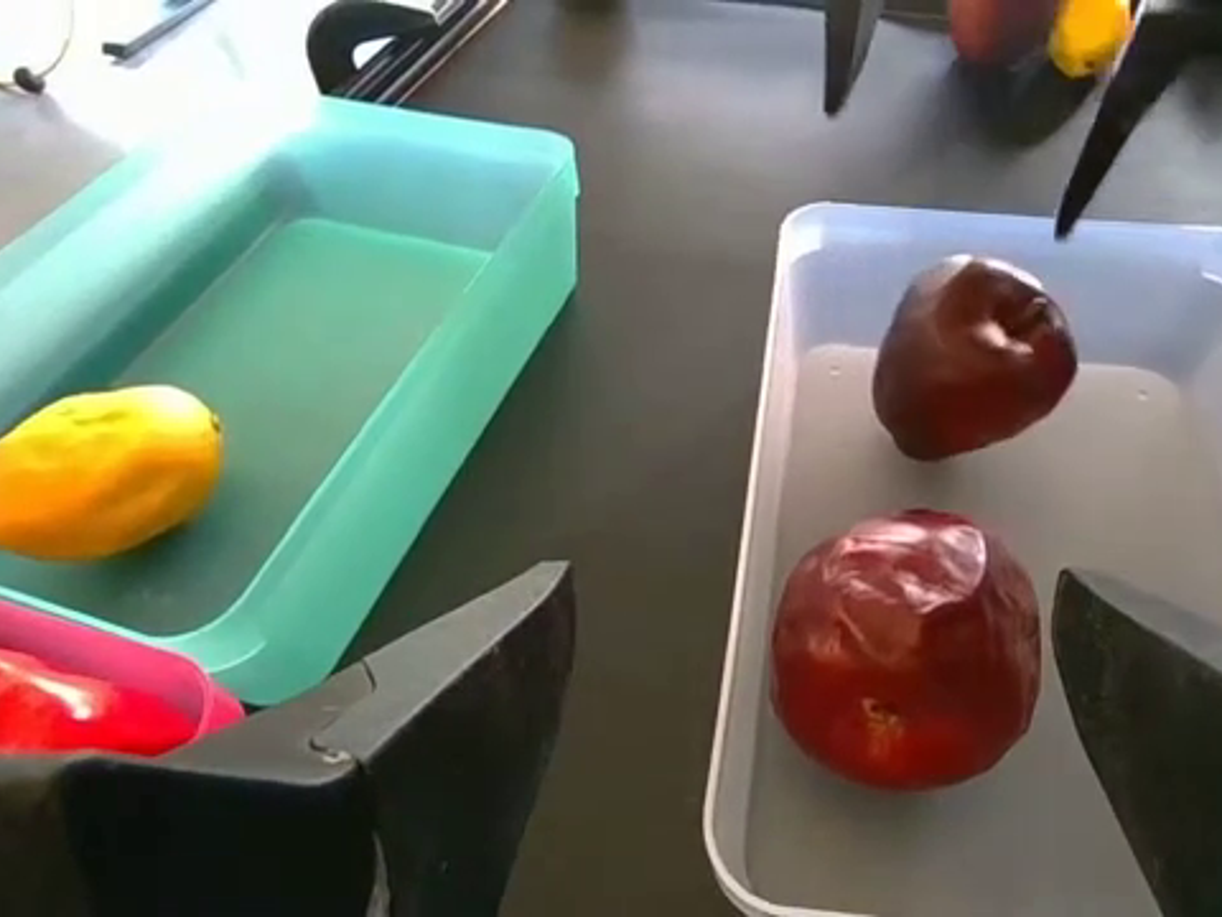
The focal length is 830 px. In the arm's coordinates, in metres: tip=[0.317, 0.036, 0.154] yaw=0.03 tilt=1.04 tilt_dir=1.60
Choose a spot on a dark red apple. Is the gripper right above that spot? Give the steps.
Dark red apple: at (907, 622)
Spot straight below the gripper: (774, 897)
Gap right in the picture ≈ 0.030 m
Gap up in the picture ≈ 0.041 m
Picture right, in the arm's axes = (cos(yaw), sin(yaw)) = (cos(0.03), sin(0.03)) = (1.000, 0.030)
Picture up, in the arm's axes = (-sin(yaw), cos(yaw)) = (-0.030, 1.000)
Move = gap right × picture right + gap up × picture up = 0.030 × (1.000, 0.030) + 0.041 × (-0.030, 1.000) = (0.029, 0.042) m
Goal = tip + move = (0.317, 0.036) + (0.029, 0.042) = (0.346, 0.078) m
Length of the move = √(0.029² + 0.042²) = 0.051 m
Lined up (within 0.02 m)? 0.051 ≥ 0.02, so no
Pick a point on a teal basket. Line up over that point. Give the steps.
Teal basket: at (306, 266)
Spot straight below the gripper: (774, 897)
Gap right in the picture ≈ -0.219 m
Gap up in the picture ≈ 0.274 m
Picture right, in the arm's axes = (cos(yaw), sin(yaw)) = (cos(0.03), sin(0.03)) = (1.000, 0.030)
Picture up, in the arm's axes = (-sin(yaw), cos(yaw)) = (-0.030, 1.000)
Move = gap right × picture right + gap up × picture up = -0.219 × (1.000, 0.030) + 0.274 × (-0.030, 1.000) = (-0.227, 0.267) m
Goal = tip + move = (0.317, 0.036) + (-0.227, 0.267) = (0.090, 0.303) m
Length of the move = √((-0.227)² + 0.267²) = 0.350 m
Already lined up (within 0.02 m)? 0.350 ≥ 0.02, so no
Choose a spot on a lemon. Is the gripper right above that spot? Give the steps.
Lemon: at (98, 475)
Spot straight below the gripper: (774, 897)
Gap right in the picture ≈ -0.220 m
Gap up in the picture ≈ 0.114 m
Picture right, in the arm's axes = (cos(yaw), sin(yaw)) = (cos(0.03), sin(0.03)) = (1.000, 0.030)
Picture up, in the arm's axes = (-sin(yaw), cos(yaw)) = (-0.030, 1.000)
Move = gap right × picture right + gap up × picture up = -0.220 × (1.000, 0.030) + 0.114 × (-0.030, 1.000) = (-0.223, 0.107) m
Goal = tip + move = (0.317, 0.036) + (-0.223, 0.107) = (0.094, 0.143) m
Length of the move = √((-0.223)² + 0.107²) = 0.247 m
Lined up (within 0.02 m)? 0.247 ≥ 0.02, so no
